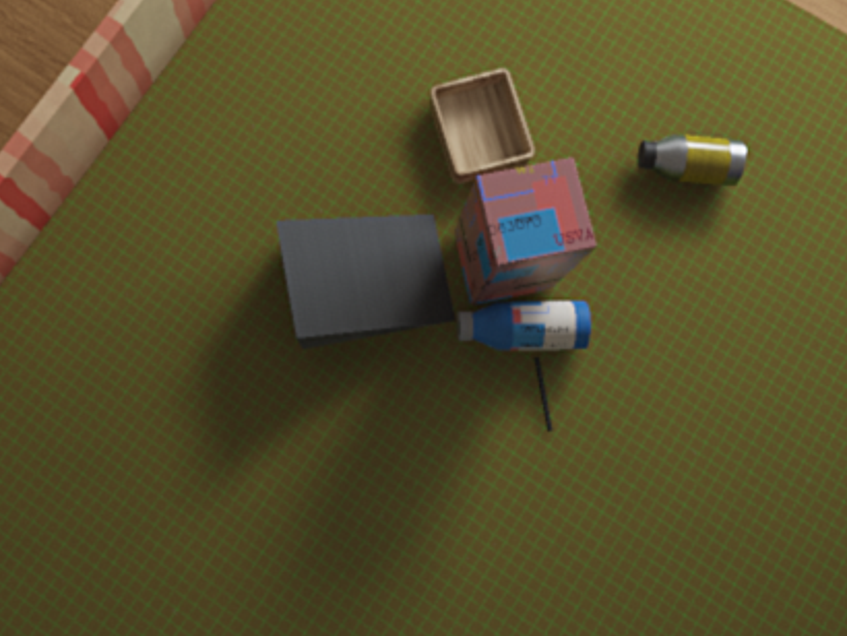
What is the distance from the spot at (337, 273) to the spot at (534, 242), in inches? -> 9 in.
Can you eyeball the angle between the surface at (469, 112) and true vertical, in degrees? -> 90 degrees.
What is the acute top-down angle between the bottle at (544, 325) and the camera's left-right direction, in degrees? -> 1 degree.
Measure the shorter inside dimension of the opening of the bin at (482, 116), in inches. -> 3 in.
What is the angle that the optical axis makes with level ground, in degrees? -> 80 degrees.
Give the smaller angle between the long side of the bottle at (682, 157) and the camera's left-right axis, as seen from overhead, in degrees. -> 5 degrees.
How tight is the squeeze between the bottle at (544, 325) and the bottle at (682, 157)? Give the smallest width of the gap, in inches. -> 6 in.
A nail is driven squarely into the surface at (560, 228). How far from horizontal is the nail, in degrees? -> 90 degrees.
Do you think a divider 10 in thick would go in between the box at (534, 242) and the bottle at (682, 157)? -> No.
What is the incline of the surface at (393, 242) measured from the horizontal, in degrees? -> 29 degrees.
